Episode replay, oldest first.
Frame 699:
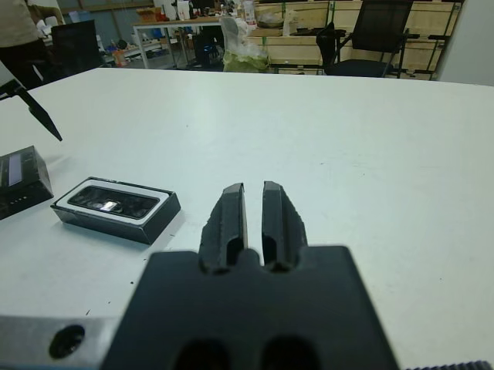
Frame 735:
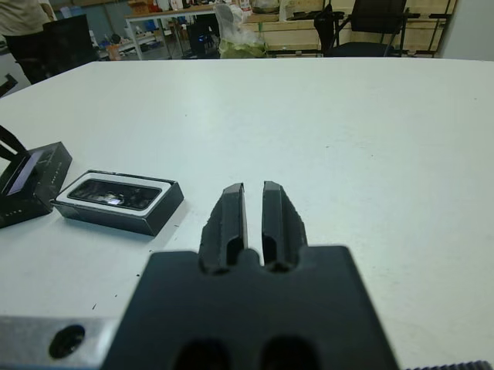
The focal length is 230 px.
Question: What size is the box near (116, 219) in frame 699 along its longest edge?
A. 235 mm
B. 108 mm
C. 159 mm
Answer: B

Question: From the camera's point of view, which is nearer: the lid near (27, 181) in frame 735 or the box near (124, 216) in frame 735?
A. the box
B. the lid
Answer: A

